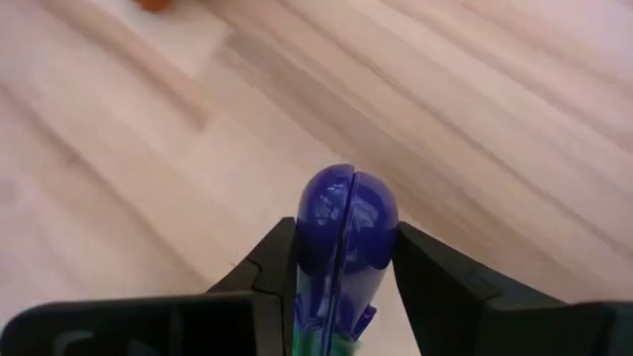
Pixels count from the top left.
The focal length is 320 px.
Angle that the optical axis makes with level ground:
77 deg
